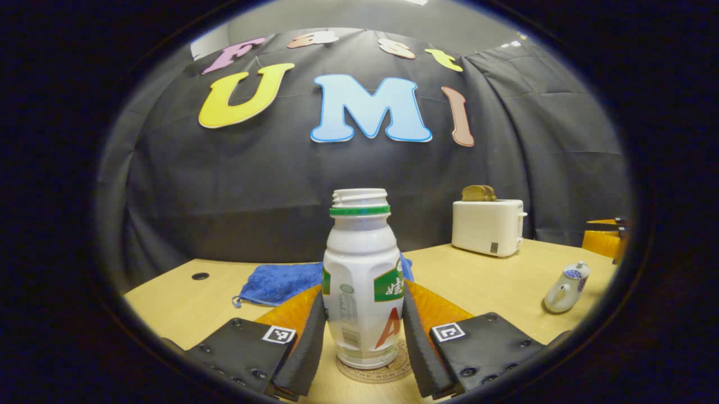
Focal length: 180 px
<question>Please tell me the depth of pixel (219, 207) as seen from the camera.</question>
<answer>About 41.6 cm.</answer>
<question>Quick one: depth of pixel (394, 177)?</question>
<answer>It's roughly 52.6 cm from the lens.</answer>
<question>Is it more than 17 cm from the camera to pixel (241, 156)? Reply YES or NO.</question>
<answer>YES</answer>
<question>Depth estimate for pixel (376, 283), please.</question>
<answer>I'd say 9.2 cm.</answer>
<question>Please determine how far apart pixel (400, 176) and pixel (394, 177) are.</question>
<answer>Looks like 2.1 cm.</answer>
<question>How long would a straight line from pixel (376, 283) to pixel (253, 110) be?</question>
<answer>~60.1 cm</answer>
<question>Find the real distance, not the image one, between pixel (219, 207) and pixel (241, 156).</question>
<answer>Somewhere around 18.7 cm.</answer>
